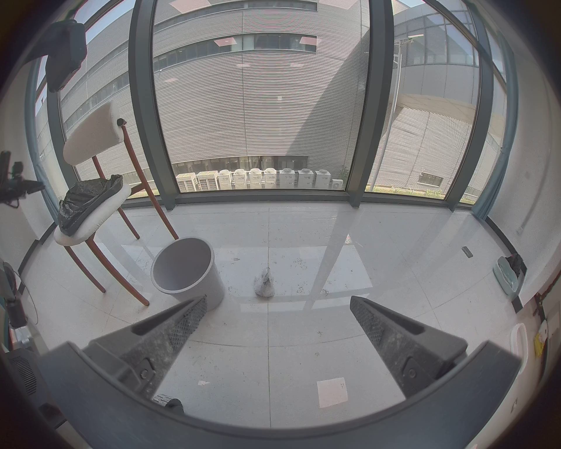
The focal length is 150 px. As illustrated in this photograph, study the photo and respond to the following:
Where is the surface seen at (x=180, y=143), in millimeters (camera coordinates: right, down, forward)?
(-695, -562, 858)

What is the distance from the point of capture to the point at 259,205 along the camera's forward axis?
1.058 metres

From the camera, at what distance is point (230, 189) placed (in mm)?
1112

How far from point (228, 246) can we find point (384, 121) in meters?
1.182

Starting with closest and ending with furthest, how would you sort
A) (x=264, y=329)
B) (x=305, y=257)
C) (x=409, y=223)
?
(x=264, y=329)
(x=305, y=257)
(x=409, y=223)

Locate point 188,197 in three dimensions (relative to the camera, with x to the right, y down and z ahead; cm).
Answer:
(-70.0, -20.6, 103.4)

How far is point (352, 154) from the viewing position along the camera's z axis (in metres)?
0.996

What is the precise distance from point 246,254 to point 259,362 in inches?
19.06

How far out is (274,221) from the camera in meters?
0.938

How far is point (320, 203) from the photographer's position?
43.57 inches

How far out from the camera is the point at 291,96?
749 mm

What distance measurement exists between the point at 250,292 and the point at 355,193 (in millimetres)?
976

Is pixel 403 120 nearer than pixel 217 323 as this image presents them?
No

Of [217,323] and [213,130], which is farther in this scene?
[213,130]

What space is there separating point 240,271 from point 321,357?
493 millimetres

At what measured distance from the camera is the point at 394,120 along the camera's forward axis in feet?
2.624

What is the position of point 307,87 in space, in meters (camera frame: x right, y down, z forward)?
(0.167, -0.825, 0.713)

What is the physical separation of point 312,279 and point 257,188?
2.530 feet

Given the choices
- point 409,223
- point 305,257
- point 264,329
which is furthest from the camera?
point 409,223

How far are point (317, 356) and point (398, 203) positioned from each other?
140.1 centimetres

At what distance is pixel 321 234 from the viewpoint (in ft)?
2.846

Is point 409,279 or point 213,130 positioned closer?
point 409,279

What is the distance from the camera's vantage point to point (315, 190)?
1137mm
